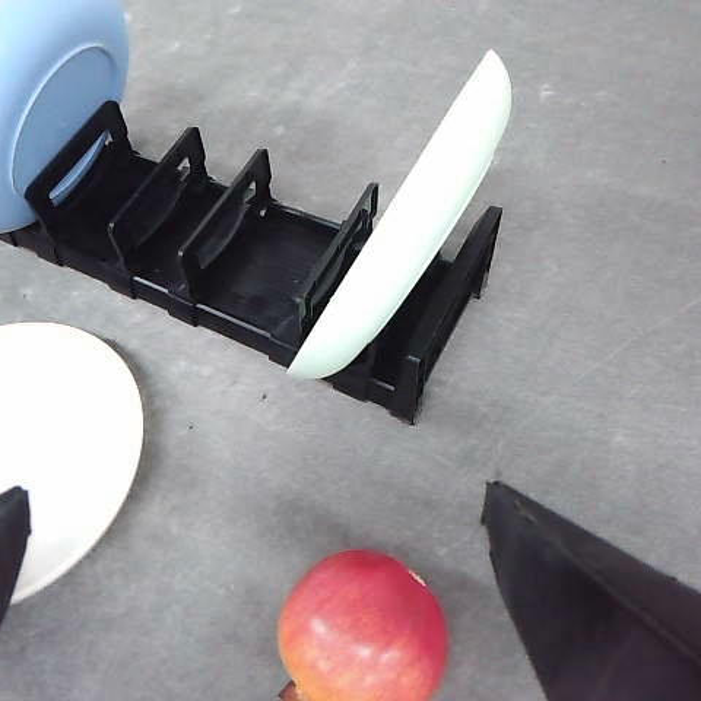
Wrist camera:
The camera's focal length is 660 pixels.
1. depth check: the black plate rack vs the pomegranate, which is farther
the black plate rack
2. Measure longest side of the pale green plate near x=408, y=221.
~170 mm
3. From the camera's point of view, is the pale green plate near x=408, y=221 or the blue plate near x=27, y=111 farther away?
the blue plate
